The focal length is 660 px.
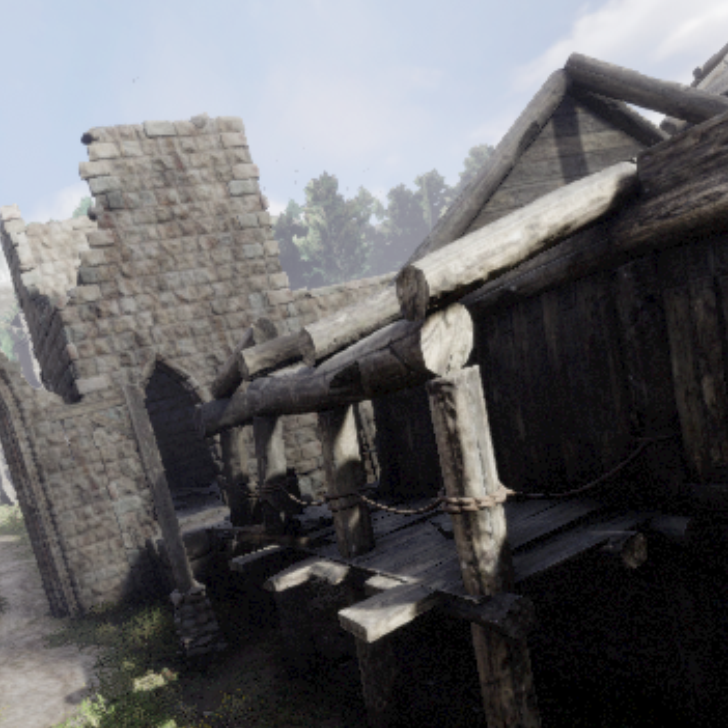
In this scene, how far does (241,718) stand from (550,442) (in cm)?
541

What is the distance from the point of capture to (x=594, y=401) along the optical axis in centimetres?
705

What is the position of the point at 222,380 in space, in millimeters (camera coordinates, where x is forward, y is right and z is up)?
(10855, -2353, -286)

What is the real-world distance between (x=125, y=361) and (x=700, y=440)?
12.6 m

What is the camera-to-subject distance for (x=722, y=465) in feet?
19.7

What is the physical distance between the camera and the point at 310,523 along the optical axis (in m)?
9.94

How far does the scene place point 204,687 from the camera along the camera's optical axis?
941 cm

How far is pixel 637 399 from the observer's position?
21.4 feet

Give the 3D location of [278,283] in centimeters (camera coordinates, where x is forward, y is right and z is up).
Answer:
(1794, -232, 207)

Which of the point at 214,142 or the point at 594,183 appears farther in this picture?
the point at 214,142

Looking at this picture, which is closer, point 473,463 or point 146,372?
point 473,463

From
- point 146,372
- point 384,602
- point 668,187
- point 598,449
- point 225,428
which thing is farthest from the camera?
point 146,372

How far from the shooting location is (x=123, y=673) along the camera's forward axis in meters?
9.99

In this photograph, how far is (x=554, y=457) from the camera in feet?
24.9

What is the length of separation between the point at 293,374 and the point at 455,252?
10.2 feet

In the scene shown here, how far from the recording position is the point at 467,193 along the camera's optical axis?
455 inches

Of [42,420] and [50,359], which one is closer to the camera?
[42,420]

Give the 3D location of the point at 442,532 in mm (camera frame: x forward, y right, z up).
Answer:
(7272, 844, -1854)

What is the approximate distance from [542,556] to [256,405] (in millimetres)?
4505

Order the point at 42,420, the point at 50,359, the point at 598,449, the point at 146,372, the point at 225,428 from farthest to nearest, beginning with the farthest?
the point at 50,359
the point at 146,372
the point at 42,420
the point at 225,428
the point at 598,449

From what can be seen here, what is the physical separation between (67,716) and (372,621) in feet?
21.2

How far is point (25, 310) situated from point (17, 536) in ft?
34.1

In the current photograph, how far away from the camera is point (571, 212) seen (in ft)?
19.9
